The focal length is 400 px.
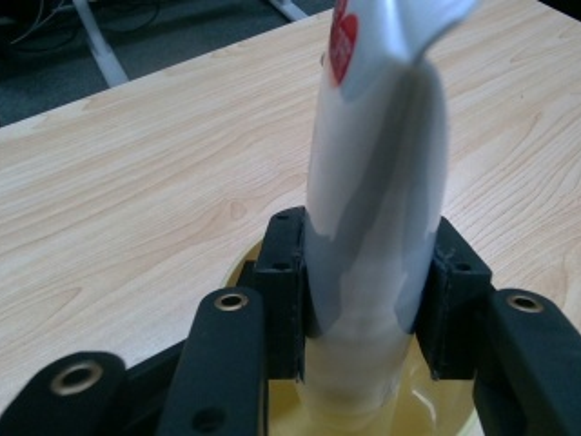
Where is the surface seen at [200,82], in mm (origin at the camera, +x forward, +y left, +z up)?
(351, 78, 119)

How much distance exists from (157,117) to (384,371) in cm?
29.5

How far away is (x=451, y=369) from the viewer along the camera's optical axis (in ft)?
0.261

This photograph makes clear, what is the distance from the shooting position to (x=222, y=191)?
280 millimetres

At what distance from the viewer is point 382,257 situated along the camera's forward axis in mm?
69

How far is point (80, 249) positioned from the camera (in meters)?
0.258

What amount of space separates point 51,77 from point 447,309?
167.6cm

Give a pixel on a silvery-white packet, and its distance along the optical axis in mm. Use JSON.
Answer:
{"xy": [376, 182], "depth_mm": 62}

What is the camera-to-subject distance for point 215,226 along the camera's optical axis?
0.264m

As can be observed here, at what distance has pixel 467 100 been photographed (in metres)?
0.328

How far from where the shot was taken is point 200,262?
249mm

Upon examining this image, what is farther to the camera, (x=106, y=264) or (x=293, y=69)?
(x=293, y=69)

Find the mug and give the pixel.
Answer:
[438,409]

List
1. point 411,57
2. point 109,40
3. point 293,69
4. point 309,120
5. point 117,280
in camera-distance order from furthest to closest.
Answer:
point 109,40
point 293,69
point 309,120
point 117,280
point 411,57

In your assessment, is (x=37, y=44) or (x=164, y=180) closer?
(x=164, y=180)

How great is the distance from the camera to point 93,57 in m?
1.480

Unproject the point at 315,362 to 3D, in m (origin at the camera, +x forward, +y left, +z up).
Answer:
(0.090, -0.006, -0.033)

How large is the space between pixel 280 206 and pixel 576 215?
8.02 inches

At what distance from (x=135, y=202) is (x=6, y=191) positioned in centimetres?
9.3
